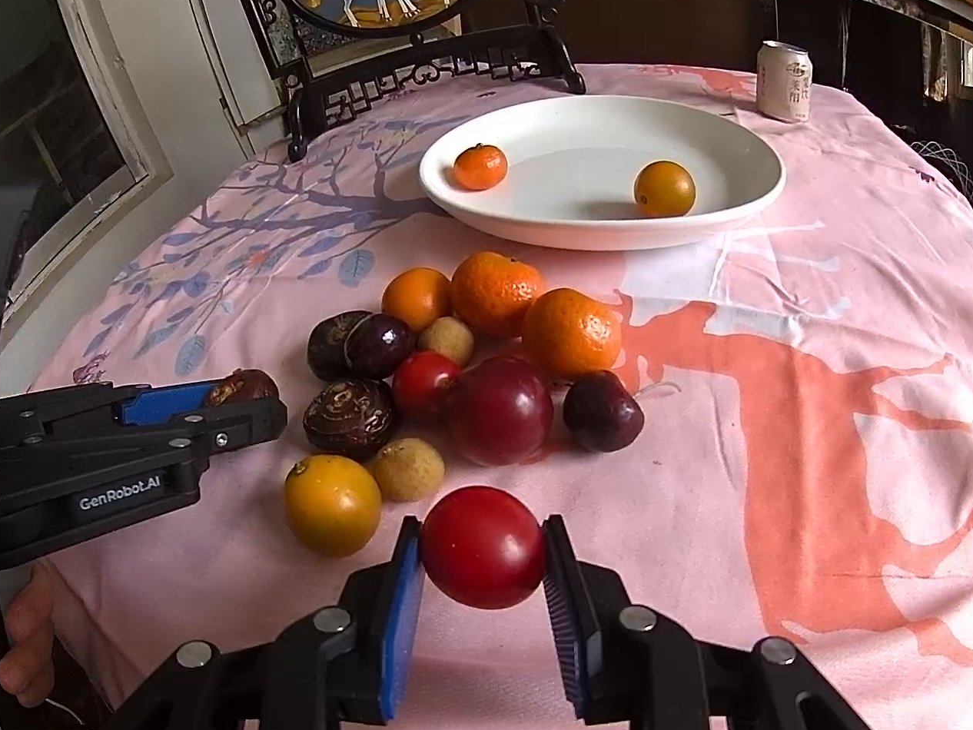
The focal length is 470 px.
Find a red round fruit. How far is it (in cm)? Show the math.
Position in the image: (484, 547)
Edges: (420, 548), (545, 548)
Span in pixels = 545 - 420 = 125 px
True span ≈ 2.9 cm
Distance from the camera = focal length × true span / span in pixels = 470 × 2.9 / 125 = 10.9 cm
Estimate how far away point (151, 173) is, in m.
1.042
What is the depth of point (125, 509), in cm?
10.1
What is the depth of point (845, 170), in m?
0.277
